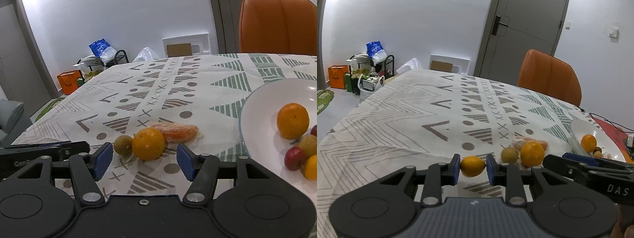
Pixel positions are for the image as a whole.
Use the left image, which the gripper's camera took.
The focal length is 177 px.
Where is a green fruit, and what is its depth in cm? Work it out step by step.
Location: (123, 145)
Edge pixels: (121, 155), (123, 135)
Span in pixels = sqrt((123 - 121)^2 + (155 - 135)^2) = 20 px
Real span: about 2.6 cm
Depth = focal length * real span / span in pixels = 177 * 2.6 / 20 = 23.0 cm
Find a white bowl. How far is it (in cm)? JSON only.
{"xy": [257, 103], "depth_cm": 18.6}
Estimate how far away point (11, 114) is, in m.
1.235
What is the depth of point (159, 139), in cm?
19.7
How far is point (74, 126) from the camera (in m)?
0.311
